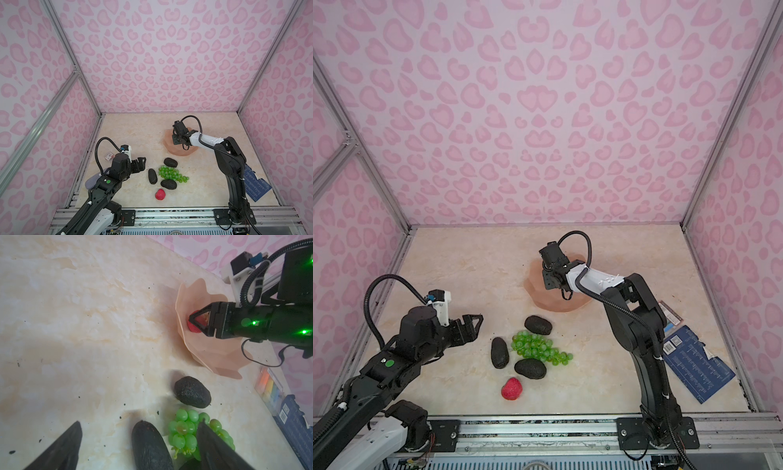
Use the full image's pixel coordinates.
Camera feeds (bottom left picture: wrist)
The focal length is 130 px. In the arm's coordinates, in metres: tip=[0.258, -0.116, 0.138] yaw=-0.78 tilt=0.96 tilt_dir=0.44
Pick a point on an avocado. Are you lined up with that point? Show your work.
Avocado: at (150, 446)
Going straight down, the gripper lands at: (98, 422)
Error right in the picture ≈ 0.065 m
Error up in the picture ≈ -0.029 m
Picture right, in the arm's axes = (cos(yaw), sin(yaw)) = (cos(-0.78), sin(-0.78)) = (0.711, -0.703)
Picture up, in the arm's axes = (-sin(yaw), cos(yaw)) = (0.703, 0.711)
Move = error right · picture right + error up · picture up = 0.065 · (0.711, -0.703) + (-0.029) · (0.703, 0.711) = (0.026, -0.066) m
New position = tip + move = (0.258, -0.116) + (0.026, -0.066) = (0.284, -0.182) m
Distance to move = √(0.026² + (-0.066)²) = 0.071 m
Lined up (within 0.02 m)? 0.071 ≥ 0.02, so no
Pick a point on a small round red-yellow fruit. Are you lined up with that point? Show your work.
Small round red-yellow fruit: at (193, 327)
Going straight down, the gripper lands at: (98, 422)
Error right in the picture ≈ 0.217 m
Error up in the picture ≈ 0.206 m
Picture right, in the arm's axes = (cos(yaw), sin(yaw)) = (cos(-0.78), sin(-0.78)) = (0.711, -0.703)
Picture up, in the arm's axes = (-sin(yaw), cos(yaw)) = (0.703, 0.711)
Move = error right · picture right + error up · picture up = 0.217 · (0.711, -0.703) + 0.206 · (0.703, 0.711) = (0.299, -0.006) m
New position = tip + move = (0.258, -0.116) + (0.299, -0.006) = (0.557, -0.122) m
Distance to move = √(0.299² + (-0.006)²) = 0.299 m
Lined up (within 0.02 m)? 0.299 ≥ 0.02, so no
